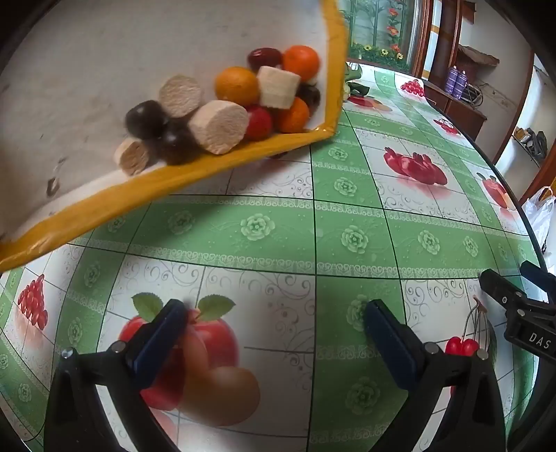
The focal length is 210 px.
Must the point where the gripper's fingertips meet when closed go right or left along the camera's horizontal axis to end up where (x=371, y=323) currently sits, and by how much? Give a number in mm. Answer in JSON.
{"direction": "right", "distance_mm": 51}

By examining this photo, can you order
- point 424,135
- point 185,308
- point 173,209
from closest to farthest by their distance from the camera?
point 185,308
point 173,209
point 424,135

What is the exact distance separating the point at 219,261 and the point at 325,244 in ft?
0.223

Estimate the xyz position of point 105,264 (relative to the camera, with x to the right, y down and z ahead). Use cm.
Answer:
(-12.9, 1.9, 12.4)

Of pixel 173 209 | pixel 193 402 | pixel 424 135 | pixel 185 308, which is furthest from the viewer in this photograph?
pixel 424 135

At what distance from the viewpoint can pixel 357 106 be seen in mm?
281

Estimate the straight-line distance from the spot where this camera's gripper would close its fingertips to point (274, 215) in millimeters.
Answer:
55

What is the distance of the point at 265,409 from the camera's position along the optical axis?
8.2 centimetres

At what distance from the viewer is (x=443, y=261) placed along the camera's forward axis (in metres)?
0.126

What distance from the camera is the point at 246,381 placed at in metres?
0.090

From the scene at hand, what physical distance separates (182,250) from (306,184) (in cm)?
10.7

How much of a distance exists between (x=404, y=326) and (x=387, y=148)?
0.688 ft

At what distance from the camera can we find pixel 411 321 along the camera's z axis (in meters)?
0.104

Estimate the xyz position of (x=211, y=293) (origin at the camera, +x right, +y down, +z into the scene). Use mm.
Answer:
(-37, 31, 117)

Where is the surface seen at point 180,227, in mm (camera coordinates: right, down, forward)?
(-68, -8, 144)

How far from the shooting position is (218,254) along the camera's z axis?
132 millimetres

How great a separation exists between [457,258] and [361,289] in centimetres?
9.9

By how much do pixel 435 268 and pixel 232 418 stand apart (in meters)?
0.162

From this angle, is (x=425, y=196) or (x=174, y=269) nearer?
(x=174, y=269)

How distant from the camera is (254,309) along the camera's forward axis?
11.2cm

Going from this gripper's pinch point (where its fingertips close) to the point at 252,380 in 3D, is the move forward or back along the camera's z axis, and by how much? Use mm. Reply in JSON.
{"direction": "back", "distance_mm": 40}

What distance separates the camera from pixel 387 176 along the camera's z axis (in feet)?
0.585

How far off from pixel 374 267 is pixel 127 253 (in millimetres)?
173

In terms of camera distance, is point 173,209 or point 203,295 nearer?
point 203,295

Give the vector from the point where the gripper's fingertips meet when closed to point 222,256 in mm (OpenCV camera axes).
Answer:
(-32, -24, 0)

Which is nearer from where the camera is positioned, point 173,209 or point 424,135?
point 173,209

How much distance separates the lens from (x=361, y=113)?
0.263 metres
